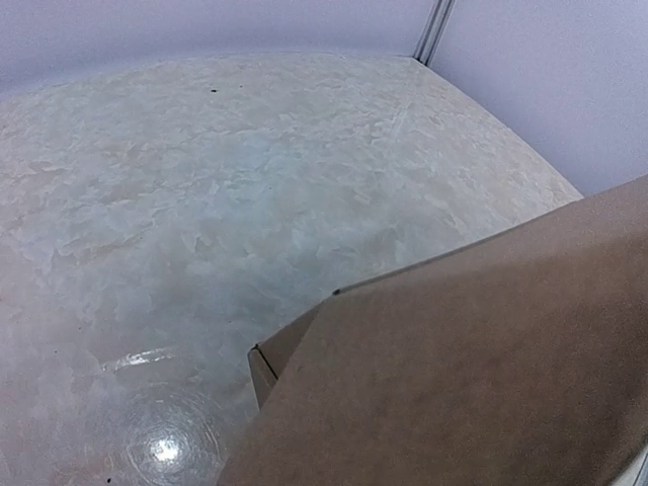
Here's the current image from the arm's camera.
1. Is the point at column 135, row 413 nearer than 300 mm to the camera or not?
Yes
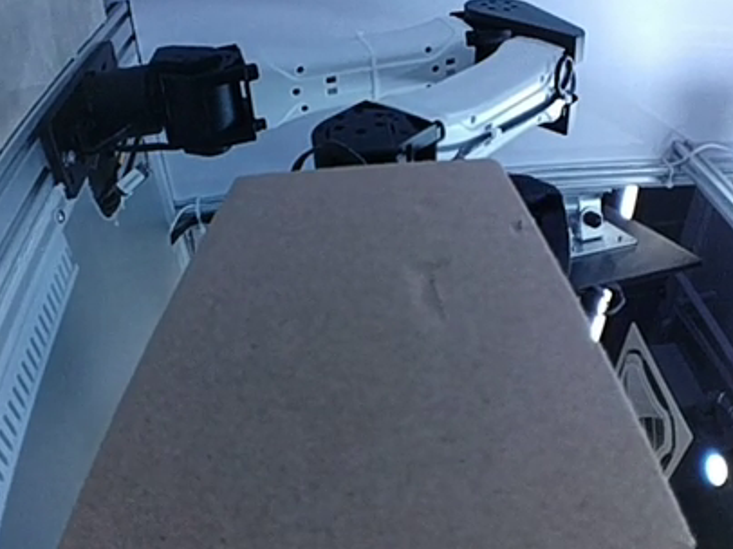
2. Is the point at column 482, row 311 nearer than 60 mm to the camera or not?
No
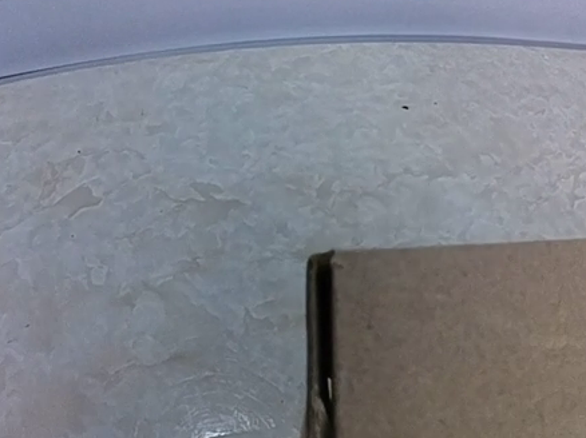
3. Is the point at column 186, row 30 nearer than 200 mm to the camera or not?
No
